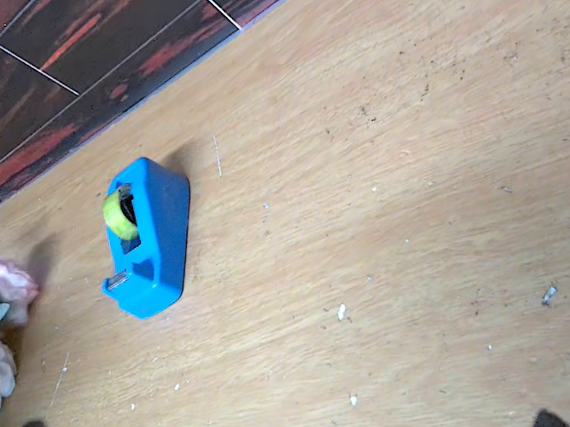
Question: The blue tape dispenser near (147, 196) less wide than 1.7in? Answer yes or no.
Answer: no

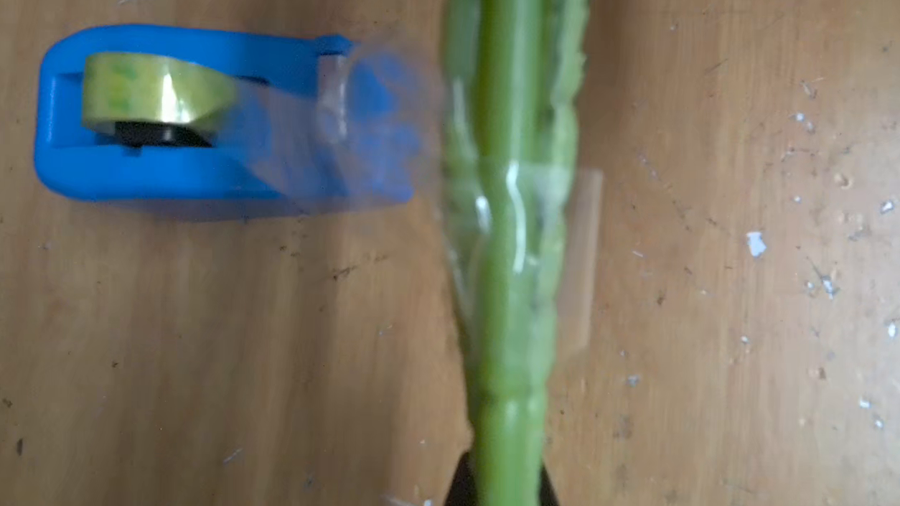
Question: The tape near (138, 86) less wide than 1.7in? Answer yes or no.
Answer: yes

